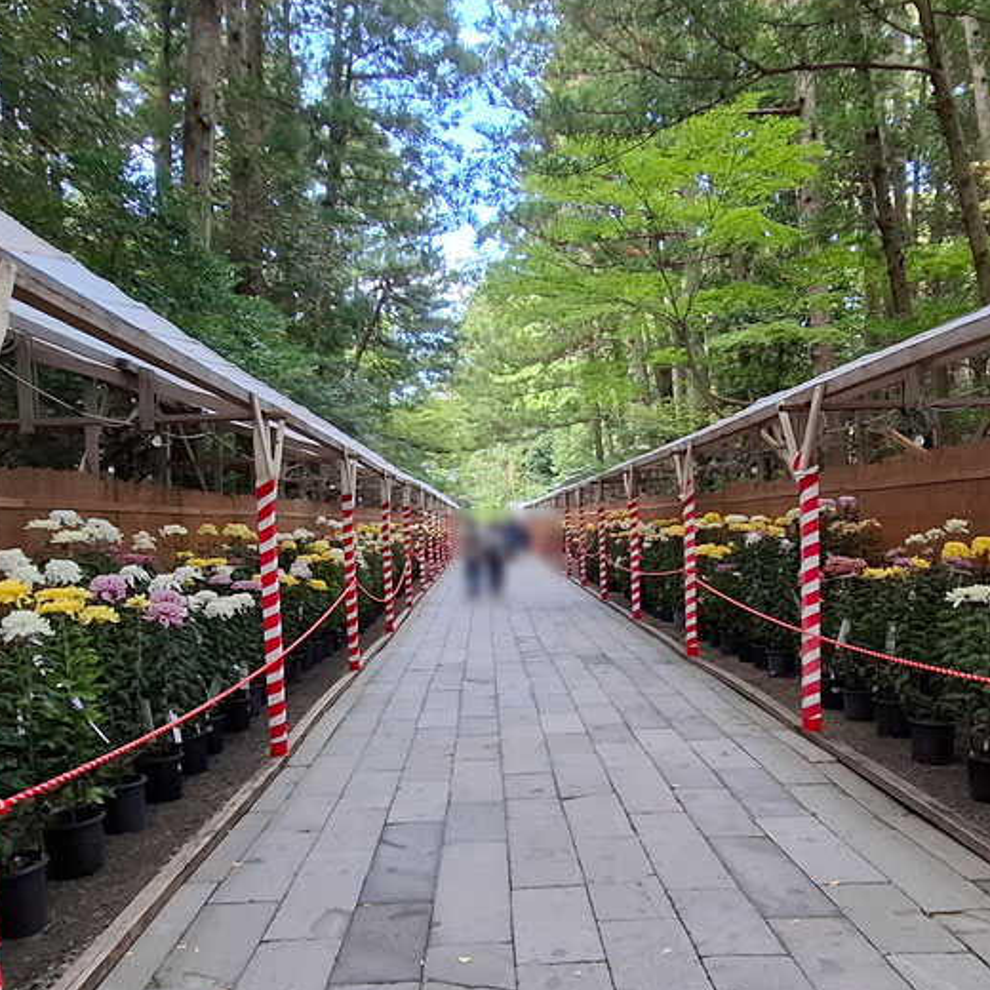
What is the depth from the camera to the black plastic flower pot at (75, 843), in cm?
413.7
